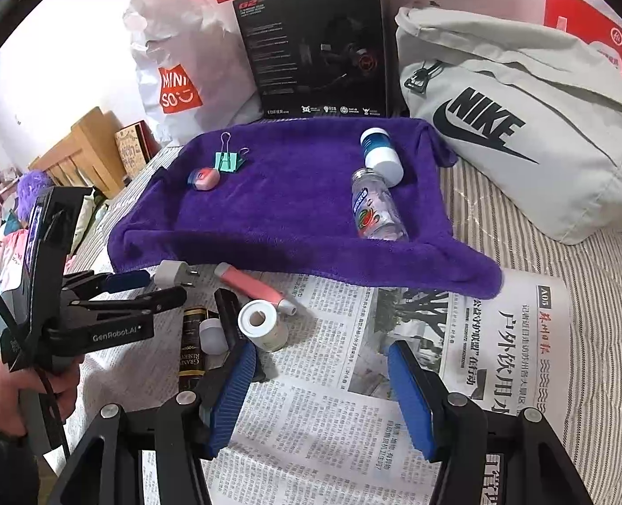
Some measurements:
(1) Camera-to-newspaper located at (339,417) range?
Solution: It's about 15.5 cm away.
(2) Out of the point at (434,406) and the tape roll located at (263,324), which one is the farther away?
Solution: Probably the tape roll located at (263,324).
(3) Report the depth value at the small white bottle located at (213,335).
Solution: I'd estimate 18.8 cm.
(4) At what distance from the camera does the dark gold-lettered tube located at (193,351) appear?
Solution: Looks like 19.2 cm.
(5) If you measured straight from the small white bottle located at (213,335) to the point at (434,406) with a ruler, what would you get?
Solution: Somewhere around 16.5 cm.
